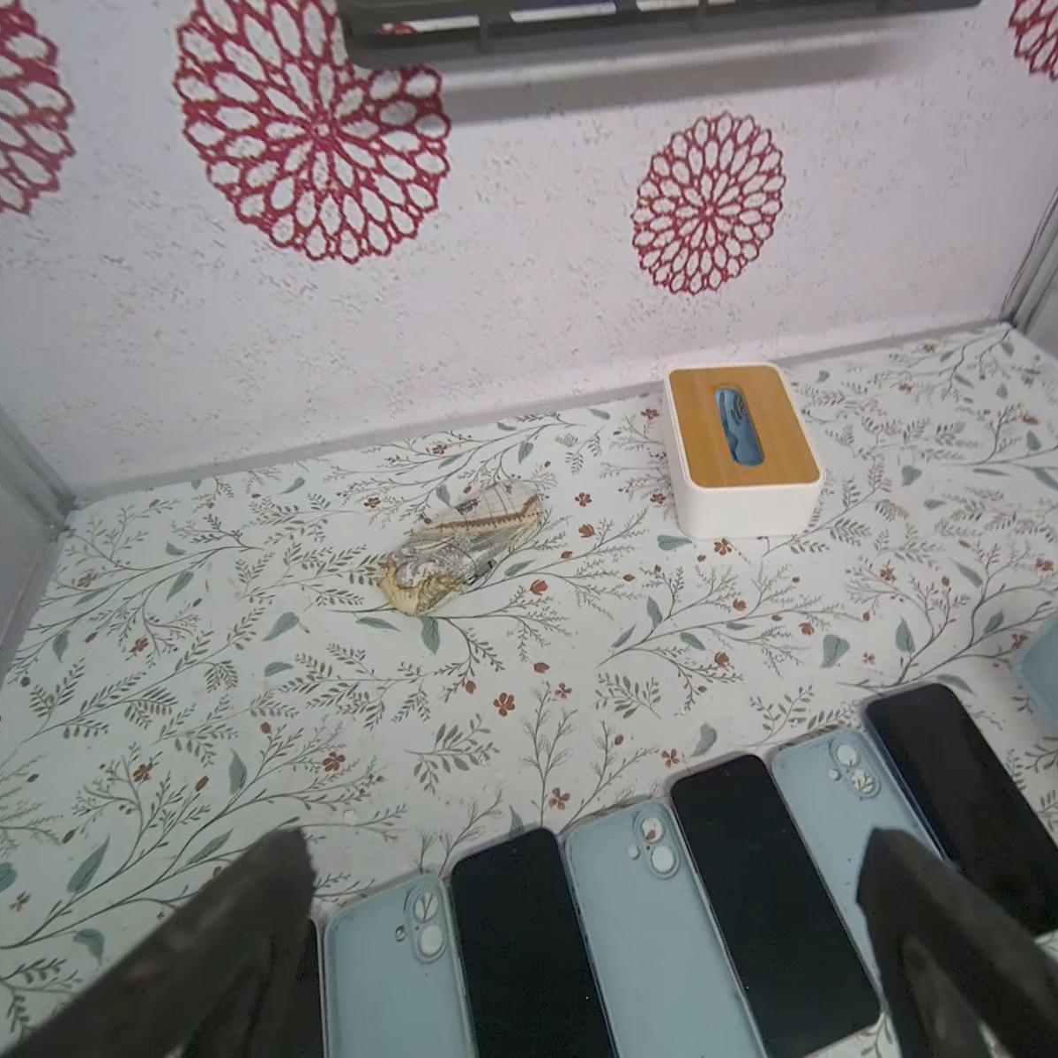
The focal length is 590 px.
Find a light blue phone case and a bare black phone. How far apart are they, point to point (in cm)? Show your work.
Light blue phone case: pixel (656, 949), depth ≈ 34.8 cm
Bare black phone: pixel (803, 979), depth ≈ 33.5 cm
Gap across the image ≈ 8.2 cm
Depth gap = 34.8 − 33.5 = 1.3 cm
Distance = √(gap across the image² + depth gap²) = √(8.2² + 1.3²) = 8.3 cm
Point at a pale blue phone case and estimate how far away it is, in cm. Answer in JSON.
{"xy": [838, 787], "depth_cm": 40.4}
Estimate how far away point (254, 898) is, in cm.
7.9
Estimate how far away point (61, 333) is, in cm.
54.6
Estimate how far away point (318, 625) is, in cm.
50.4
